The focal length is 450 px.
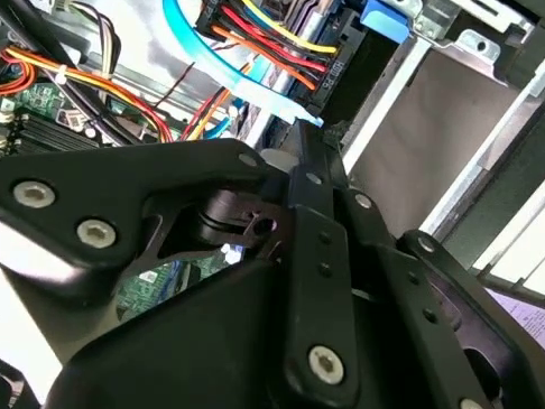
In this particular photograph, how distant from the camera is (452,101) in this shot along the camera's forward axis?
9.36 inches

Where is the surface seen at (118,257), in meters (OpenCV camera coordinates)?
(-0.024, 0.008, 0.070)

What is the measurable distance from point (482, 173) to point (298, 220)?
0.354 feet

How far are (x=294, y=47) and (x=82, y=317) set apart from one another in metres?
0.120

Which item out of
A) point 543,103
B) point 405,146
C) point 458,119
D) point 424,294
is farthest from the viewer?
point 405,146

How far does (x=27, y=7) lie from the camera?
19.4 centimetres

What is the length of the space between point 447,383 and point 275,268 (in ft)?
0.121

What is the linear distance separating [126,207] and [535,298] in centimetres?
45.7

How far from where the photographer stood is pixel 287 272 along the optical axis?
3.21 inches

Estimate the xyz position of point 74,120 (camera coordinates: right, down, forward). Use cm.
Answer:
(-13.2, -5.6, 29.4)

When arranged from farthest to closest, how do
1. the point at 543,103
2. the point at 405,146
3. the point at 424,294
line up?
the point at 405,146 > the point at 543,103 > the point at 424,294

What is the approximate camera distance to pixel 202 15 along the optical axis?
157 millimetres

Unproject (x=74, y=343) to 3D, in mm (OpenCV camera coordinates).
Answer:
(-30, 21, 69)

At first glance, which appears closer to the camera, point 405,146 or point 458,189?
point 458,189

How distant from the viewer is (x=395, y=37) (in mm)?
152

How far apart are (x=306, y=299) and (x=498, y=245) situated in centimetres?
38.0

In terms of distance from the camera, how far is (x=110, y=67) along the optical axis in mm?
247

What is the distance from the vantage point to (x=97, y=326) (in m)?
0.072

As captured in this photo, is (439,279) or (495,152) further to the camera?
(495,152)

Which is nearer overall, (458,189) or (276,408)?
(276,408)

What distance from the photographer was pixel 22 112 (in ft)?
0.992

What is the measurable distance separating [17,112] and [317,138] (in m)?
0.249

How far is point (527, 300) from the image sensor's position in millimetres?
421
